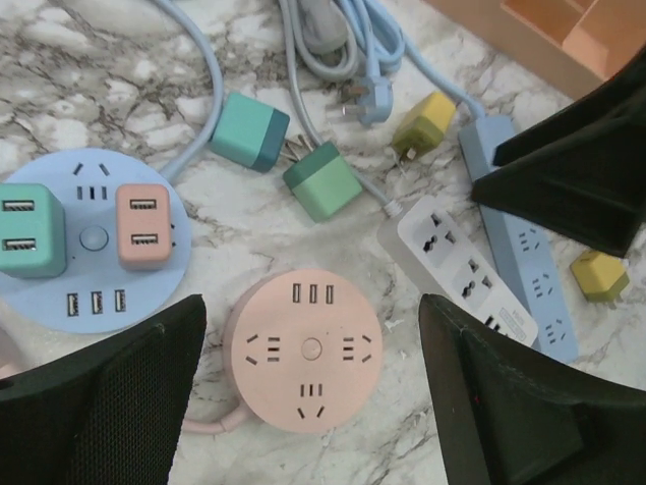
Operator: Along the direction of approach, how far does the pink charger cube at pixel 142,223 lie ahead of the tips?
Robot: 7.1 centimeters
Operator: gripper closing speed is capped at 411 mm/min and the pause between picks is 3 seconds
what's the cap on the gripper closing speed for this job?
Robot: the gripper closing speed is capped at 411 mm/min.
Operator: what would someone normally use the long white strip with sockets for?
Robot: it's used to plug in several electrical devices at once.
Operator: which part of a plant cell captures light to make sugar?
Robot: the chloroplast
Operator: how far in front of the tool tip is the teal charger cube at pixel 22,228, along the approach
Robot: 5.5 centimeters
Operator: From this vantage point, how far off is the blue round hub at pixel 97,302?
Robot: 24.7 centimeters
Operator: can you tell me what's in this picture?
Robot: several colourful power strips, round socket hubs and small charger cubes are spread out on a marbled surface, with dark gripper parts at the edges.
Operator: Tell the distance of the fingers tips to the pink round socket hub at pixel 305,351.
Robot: 15.3 centimeters
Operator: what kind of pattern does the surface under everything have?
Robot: it has a marble pattern with grey and brownish veins on white.
